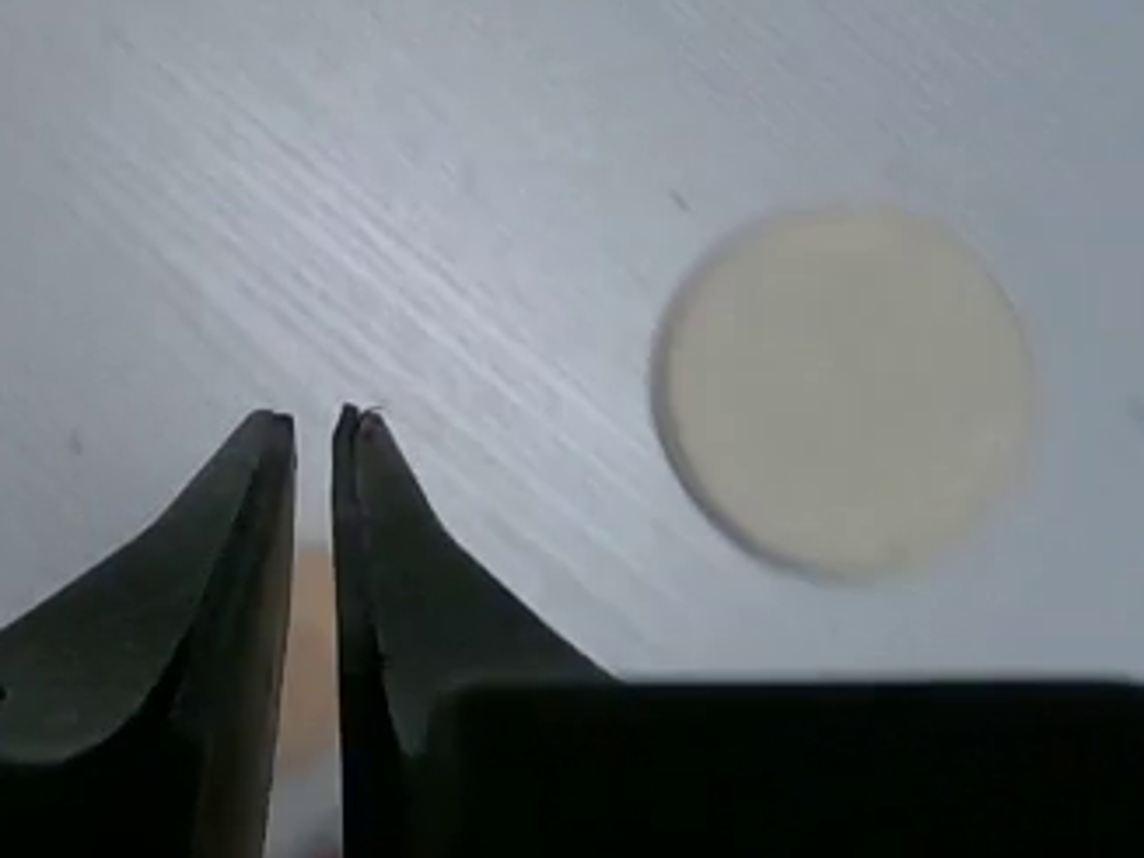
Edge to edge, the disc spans 9.8 centimeters.
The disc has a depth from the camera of 32.5 centimeters.
